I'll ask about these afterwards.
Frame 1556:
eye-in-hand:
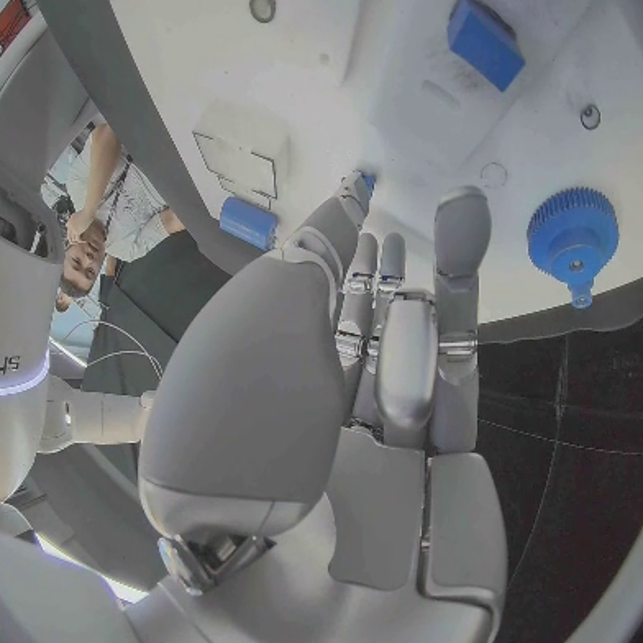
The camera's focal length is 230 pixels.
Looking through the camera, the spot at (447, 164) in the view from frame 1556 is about 9.8 centimetres away.
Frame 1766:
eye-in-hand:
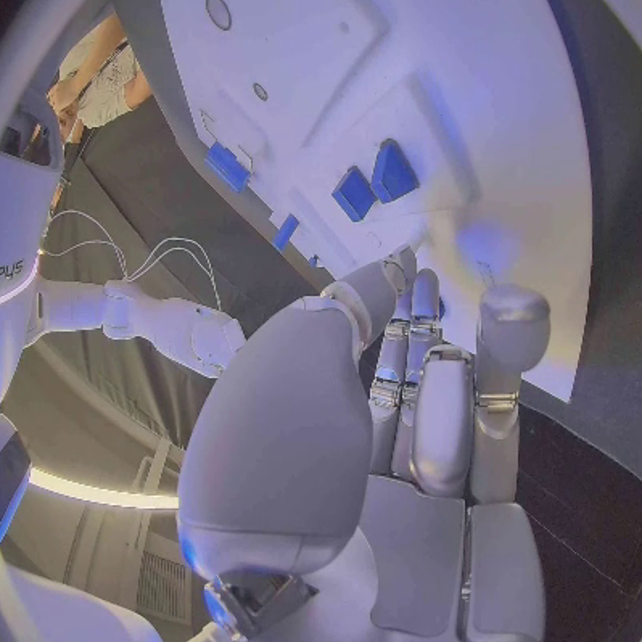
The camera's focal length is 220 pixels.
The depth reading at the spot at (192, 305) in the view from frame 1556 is 116.4 centimetres.
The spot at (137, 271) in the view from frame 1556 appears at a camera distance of 117.0 centimetres.
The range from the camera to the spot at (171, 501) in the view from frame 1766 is 119.2 centimetres.
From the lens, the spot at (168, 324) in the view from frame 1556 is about 111.8 centimetres away.
